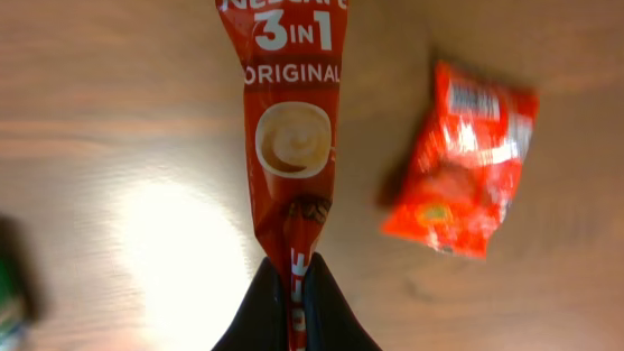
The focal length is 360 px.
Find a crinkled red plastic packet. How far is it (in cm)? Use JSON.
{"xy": [472, 147], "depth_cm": 32.3}
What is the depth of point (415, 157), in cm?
33.3
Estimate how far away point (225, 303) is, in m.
0.349
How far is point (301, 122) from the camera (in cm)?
8.3
